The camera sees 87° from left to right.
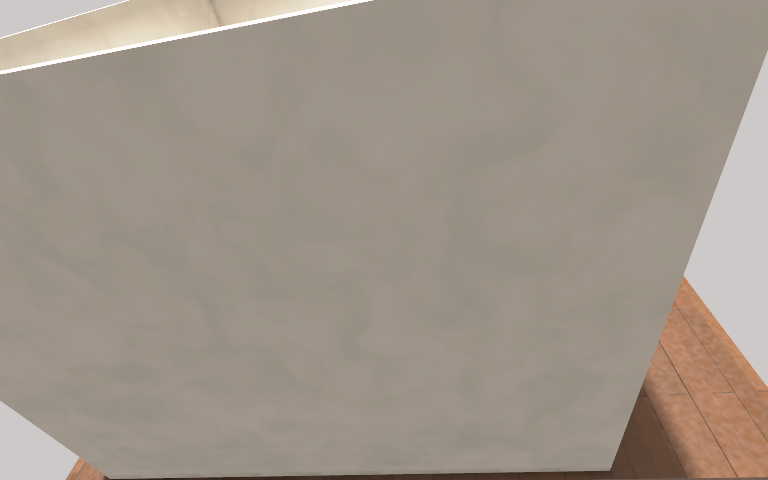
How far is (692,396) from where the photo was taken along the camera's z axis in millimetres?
2834

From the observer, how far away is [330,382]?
83.39 inches

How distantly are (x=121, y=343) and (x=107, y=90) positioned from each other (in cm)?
133.2

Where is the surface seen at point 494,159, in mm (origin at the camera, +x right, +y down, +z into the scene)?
(348, -253, 1277)

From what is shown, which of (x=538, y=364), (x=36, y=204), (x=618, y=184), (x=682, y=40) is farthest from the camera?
(x=538, y=364)

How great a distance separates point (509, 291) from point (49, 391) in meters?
2.617

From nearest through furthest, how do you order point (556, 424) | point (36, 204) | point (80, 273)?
point (36, 204), point (80, 273), point (556, 424)

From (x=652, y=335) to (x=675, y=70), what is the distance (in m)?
1.156

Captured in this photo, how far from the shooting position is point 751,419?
265.6 centimetres

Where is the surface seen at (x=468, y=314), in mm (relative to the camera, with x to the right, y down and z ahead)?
(361, 318, 1733)

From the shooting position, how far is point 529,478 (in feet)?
8.590

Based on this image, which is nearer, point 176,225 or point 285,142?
point 285,142

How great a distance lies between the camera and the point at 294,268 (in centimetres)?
162.0

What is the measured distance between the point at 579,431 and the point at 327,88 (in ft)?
7.457

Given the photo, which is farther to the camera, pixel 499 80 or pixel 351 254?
pixel 351 254

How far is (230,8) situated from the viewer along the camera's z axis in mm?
5384

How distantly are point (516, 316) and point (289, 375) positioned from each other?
1.178 metres

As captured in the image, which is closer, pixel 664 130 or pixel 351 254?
pixel 664 130

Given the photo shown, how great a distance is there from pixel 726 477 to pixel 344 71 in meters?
3.161

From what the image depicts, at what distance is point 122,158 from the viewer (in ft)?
4.423

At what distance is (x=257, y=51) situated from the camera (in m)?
1.114

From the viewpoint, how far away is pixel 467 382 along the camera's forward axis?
6.724ft

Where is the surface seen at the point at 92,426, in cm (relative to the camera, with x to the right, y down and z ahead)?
(-185.6, 118.7, 258.4)
